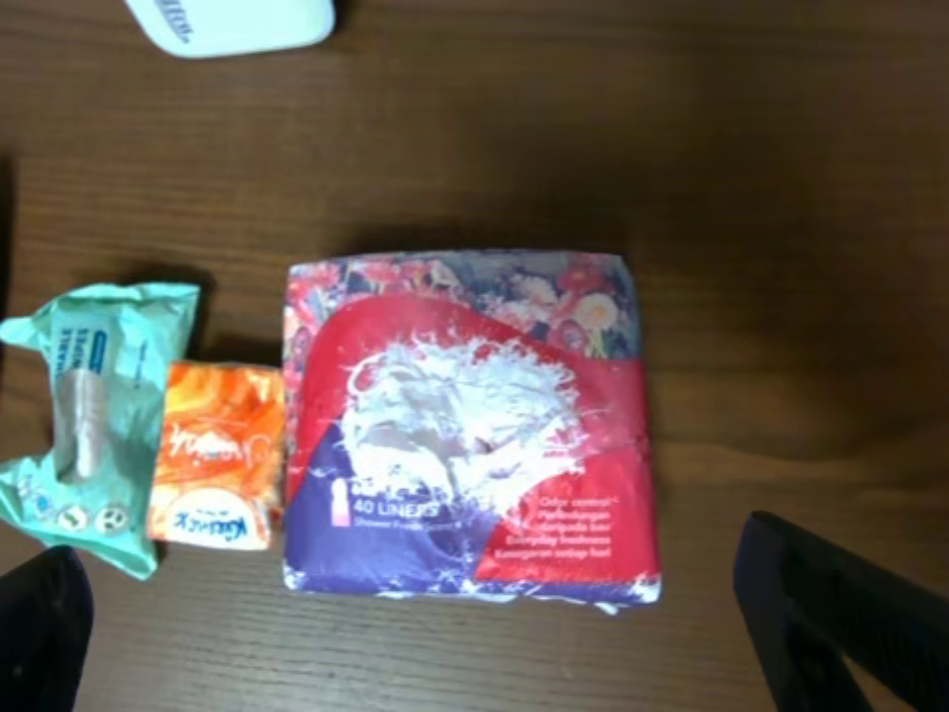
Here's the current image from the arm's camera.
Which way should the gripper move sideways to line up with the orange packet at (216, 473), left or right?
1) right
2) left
2
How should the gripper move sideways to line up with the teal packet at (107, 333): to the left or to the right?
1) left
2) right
1
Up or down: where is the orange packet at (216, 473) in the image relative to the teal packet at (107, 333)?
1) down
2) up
1
